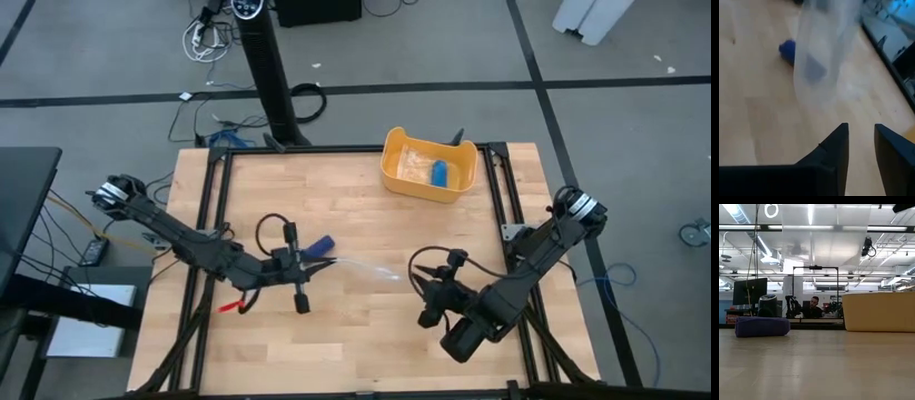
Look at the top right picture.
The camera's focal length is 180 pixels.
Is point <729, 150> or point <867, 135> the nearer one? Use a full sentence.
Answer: For point <729, 150> versus point <867, 135>, closer to the camera is point <729, 150>.
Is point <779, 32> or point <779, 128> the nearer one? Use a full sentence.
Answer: For point <779, 32> versus point <779, 128>, closer to the camera is point <779, 128>.
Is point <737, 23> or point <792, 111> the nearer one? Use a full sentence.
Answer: For point <737, 23> versus point <792, 111>, closer to the camera is point <792, 111>.
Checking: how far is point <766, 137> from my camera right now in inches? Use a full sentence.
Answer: As far as I can tell, point <766, 137> is 11.6 inches from the camera.
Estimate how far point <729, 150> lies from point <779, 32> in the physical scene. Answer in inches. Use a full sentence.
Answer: The direct distance between point <779, 32> and point <729, 150> works out to 12.3 inches.
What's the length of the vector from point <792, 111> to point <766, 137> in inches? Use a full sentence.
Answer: A straight line from point <792, 111> to point <766, 137> would be 2.8 inches long.
